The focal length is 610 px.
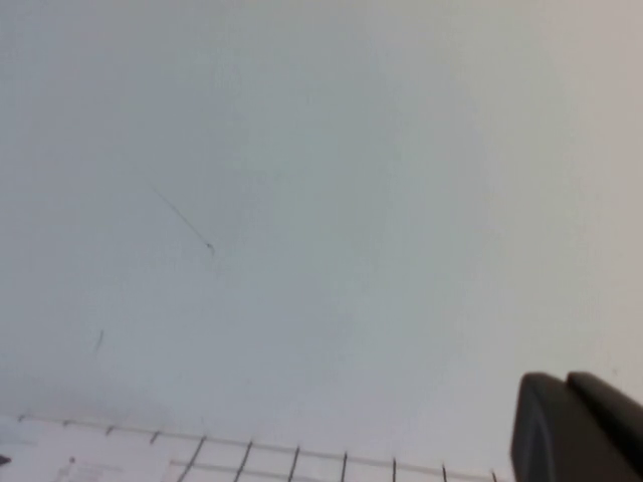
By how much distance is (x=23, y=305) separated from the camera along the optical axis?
61.1 centimetres

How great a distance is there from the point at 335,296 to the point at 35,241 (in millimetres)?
295

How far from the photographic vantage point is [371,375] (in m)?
0.596

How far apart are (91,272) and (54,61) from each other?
197 mm

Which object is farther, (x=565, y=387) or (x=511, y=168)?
(x=511, y=168)

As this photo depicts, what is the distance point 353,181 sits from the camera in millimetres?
554

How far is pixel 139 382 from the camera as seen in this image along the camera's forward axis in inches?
24.27

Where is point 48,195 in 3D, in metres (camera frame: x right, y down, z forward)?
(-0.258, -0.056, 0.585)

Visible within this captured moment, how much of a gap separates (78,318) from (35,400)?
10.1 cm

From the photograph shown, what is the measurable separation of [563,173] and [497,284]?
11.4 centimetres

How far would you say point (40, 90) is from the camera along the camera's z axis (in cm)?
56.2

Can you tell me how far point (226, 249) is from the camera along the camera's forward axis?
58.1 cm

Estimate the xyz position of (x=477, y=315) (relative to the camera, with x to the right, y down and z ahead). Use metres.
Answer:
(0.148, 0.058, 0.573)

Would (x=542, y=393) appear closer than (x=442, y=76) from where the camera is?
Yes

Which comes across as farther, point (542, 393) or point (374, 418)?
point (374, 418)

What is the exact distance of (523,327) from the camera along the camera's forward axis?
571 millimetres

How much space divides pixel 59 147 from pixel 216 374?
0.861ft

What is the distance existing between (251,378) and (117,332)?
0.141m

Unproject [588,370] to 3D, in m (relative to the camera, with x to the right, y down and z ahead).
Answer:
(0.250, 0.108, 0.571)

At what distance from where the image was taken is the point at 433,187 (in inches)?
21.59

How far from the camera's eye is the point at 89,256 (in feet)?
1.952
